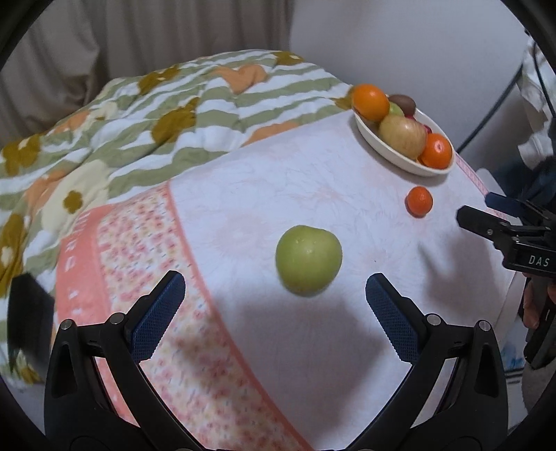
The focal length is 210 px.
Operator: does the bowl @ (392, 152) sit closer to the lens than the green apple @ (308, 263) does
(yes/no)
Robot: No
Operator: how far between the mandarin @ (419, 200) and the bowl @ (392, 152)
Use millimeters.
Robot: 70
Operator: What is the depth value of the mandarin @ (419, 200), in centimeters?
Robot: 21.0
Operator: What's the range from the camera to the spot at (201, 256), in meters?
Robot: 0.189
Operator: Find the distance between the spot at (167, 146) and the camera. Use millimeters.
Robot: 518
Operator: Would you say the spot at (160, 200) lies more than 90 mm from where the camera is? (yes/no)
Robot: Yes
